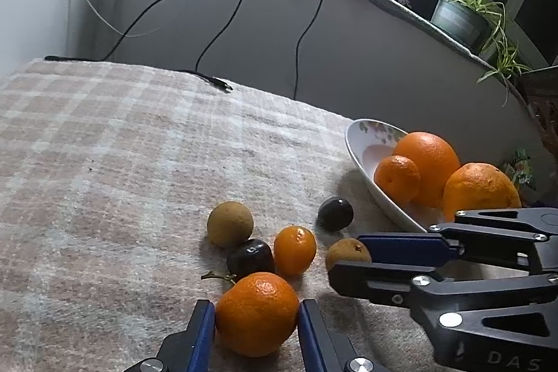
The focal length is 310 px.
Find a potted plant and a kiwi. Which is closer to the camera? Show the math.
Potted plant: at (471, 16), depth ≈ 46.1 cm
Kiwi: at (230, 223), depth ≈ 16.1 cm
Depths: 16.1 < 46.1
Answer: kiwi
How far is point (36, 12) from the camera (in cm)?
22.6
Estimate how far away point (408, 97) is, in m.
0.61
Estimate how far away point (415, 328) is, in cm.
17.0
